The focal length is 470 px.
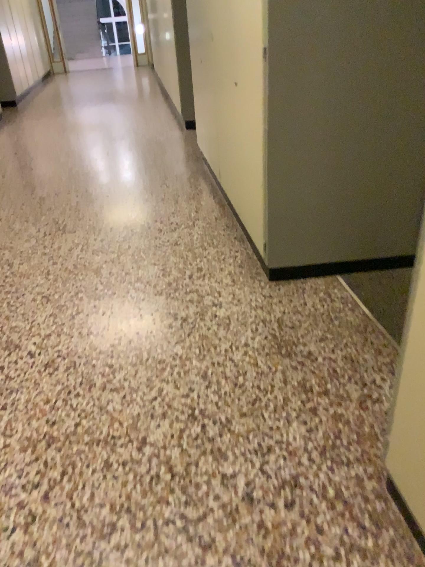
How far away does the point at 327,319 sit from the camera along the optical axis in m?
2.26

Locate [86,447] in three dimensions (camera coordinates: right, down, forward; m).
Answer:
(-0.45, 0.62, 1.70)

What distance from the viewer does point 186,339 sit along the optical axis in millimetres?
2207

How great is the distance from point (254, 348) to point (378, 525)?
2.94ft

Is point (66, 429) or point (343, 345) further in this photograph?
point (343, 345)

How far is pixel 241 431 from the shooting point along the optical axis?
5.58ft

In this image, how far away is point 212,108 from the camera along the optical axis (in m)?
3.35

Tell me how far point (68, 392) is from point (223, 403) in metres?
0.65

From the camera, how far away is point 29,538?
1.42 m

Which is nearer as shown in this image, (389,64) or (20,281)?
(389,64)

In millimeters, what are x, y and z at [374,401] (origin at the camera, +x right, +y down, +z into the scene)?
(619, 471, 1780)

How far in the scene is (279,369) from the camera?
77.7 inches

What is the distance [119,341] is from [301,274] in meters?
1.05

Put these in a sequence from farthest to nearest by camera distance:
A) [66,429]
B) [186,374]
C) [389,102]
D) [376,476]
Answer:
[389,102], [186,374], [66,429], [376,476]

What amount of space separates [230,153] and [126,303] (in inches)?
46.3

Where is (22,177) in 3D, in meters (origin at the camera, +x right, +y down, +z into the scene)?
(-1.88, -1.00, 4.64)

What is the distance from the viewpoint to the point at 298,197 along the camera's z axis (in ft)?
7.76

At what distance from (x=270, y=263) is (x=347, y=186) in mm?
563

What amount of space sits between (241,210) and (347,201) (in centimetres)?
72

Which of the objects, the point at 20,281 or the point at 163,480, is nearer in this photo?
the point at 163,480

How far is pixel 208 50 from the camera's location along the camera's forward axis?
3.23m

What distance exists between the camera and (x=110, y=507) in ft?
4.87

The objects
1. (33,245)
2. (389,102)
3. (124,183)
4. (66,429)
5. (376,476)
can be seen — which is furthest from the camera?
(124,183)
